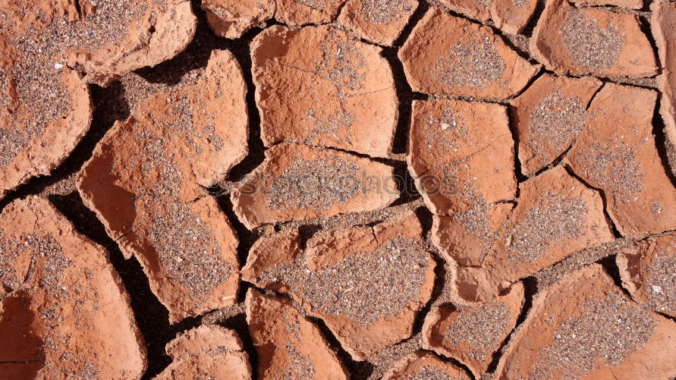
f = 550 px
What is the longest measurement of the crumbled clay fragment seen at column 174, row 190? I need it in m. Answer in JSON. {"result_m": 0.165}
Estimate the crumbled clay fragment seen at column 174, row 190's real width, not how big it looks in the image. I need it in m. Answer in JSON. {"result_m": 0.088}
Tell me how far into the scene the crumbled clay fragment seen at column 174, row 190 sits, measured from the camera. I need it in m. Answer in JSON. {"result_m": 0.339}
